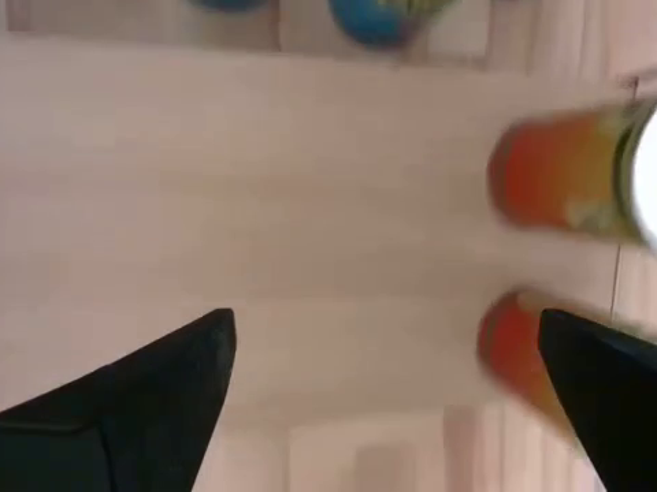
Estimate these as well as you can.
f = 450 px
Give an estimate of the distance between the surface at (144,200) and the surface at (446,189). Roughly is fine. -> Looks like 16 cm.
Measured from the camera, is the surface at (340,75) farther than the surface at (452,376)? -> Nope
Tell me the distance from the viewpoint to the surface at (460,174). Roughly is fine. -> Somewhere near 25 cm.
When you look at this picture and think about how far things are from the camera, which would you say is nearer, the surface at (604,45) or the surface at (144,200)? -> That's the surface at (144,200).
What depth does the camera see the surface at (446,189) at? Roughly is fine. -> That's 25 cm.
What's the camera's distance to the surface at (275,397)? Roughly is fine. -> 25 cm or so.
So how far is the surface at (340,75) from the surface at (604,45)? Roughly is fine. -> Estimated: 20 cm.
